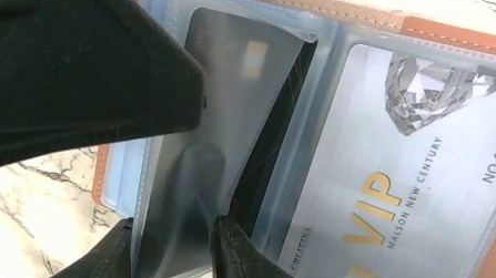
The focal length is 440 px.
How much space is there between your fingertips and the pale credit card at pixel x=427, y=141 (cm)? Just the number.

8.3

